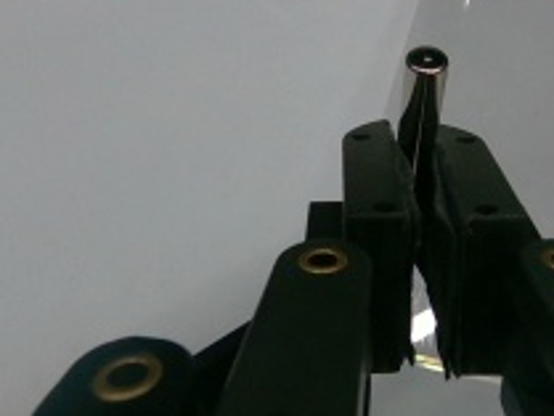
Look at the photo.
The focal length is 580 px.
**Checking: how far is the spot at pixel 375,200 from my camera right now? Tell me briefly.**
I'd estimate 87 mm.

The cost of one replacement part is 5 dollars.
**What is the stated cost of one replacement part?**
The stated cost of one replacement part is 5 dollars.

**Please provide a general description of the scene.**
A dark robotic gripper with brass-coloured rings on its arms is holding a shiny metal pin between its two jaws. The background is a plain, pale grey surface, with some bright reflections visible near the jaws.

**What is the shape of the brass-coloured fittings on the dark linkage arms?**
Circular rings.

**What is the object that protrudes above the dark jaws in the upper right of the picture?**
It is a shiny, cylindrical metal pin.

